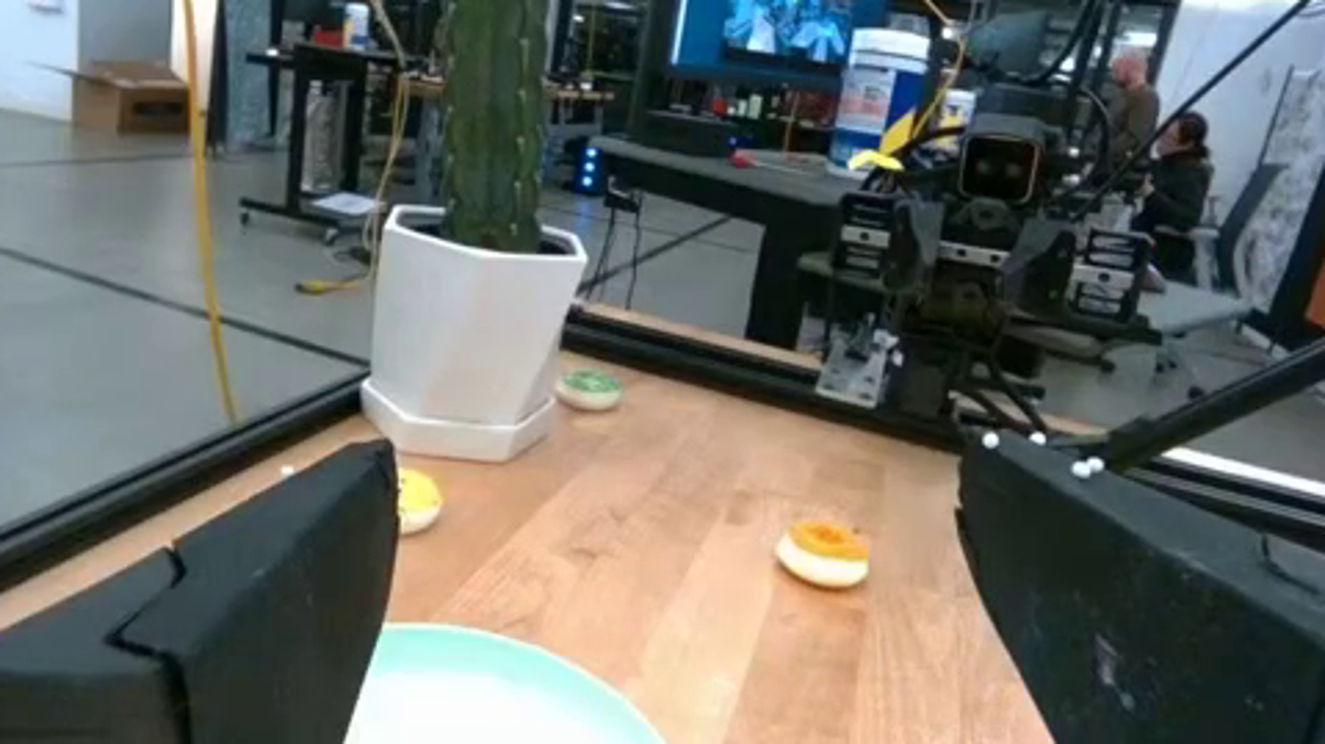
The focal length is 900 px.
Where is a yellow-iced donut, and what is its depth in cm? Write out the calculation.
Position in the image: (822, 551)
Edges: (780, 538), (866, 567)
Size in the image = √((866 - 780)² + (567 - 538)²) = 91 px
Real size ≈ 4.9 cm
Distance from the camera = focal length × real size / size in the image = 900 × 4.9 / 91 = 48.5 cm
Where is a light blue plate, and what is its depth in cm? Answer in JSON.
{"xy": [485, 714], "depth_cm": 34.5}
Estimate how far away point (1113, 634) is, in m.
0.078
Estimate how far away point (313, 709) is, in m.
0.081
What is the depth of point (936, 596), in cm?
49.7
